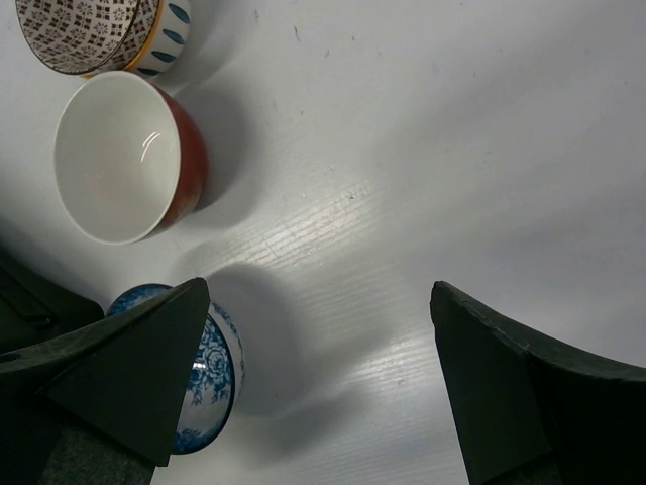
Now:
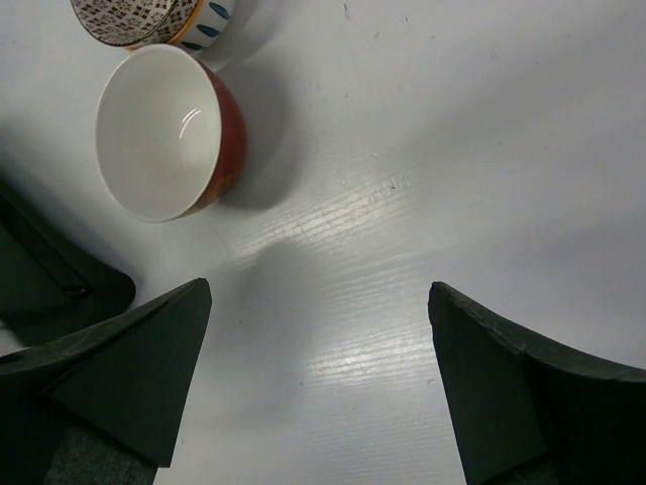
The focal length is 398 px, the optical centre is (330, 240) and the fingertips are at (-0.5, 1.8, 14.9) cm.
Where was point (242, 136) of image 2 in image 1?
[203, 157]
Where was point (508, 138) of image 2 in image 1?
[454, 145]
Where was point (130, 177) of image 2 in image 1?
[91, 202]
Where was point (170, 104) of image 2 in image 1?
[129, 129]
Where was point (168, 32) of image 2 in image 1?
[123, 59]
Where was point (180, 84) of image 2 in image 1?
[138, 109]
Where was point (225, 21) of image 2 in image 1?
[180, 47]
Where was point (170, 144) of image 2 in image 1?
[131, 168]
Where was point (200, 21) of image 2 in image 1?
[155, 48]
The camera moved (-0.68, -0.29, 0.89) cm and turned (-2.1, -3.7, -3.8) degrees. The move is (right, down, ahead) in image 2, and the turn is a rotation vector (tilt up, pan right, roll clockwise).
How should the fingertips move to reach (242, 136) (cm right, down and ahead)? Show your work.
Same point in image 1: (203, 157)
Lens distortion: small
Without the rotation = (203, 157) rotated by (2.1, 3.7, 3.8) degrees = (236, 136)
Parallax in x = 236 - 242 = -6 px, too small to triangulate
Estimated depth ~ 27.4 cm
Right of the camera = (x - centre x) * depth / focal length = (242 - 330) * 27.4 / 398 = -6.1 cm
Down from the camera = (y - centre y) * depth / focal length = (136 - 240) * 27.4 / 398 = -7.2 cm
Offset = (right, down, depth) - fingertips = (-6.1, -7.2, 27.4) - (-0.5, 1.8, 14.9) = (-5.6, -9.0, 12.5) cm
Between the fingers? no
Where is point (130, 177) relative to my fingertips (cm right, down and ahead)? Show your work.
Same point in image 1: (91, 202)
Lens distortion: small
Without the rotation = (91, 202) rotated by (2.1, 3.7, 3.8) degrees = (127, 174)
Parallax in x = 127 - 130 = -3 px, too small to triangulate
Estimated depth ~ 29.4 cm
Right of the camera = (x - centre x) * depth / focal length = (130 - 330) * 29.4 / 398 = -14.8 cm
Down from the camera = (y - centre y) * depth / focal length = (177 - 240) * 29.4 / 398 = -4.7 cm
Offset = (right, down, depth) - fingertips = (-14.8, -4.7, 29.4) - (-0.5, 1.8, 14.9) = (-14.3, -6.5, 14.5) cm
Between the fingers? no
